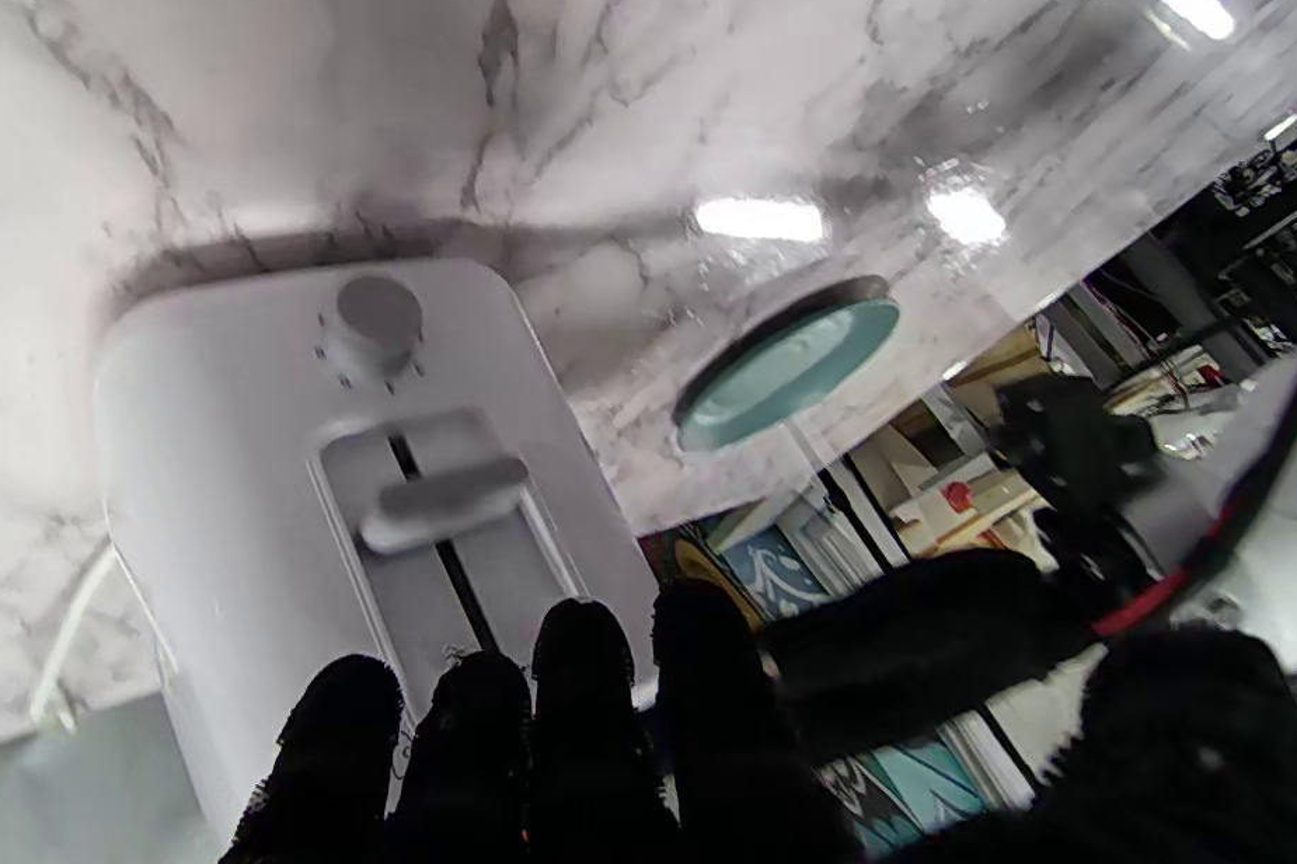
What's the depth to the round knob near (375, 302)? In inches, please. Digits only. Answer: 8.5
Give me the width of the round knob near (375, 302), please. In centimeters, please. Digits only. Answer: 2.3
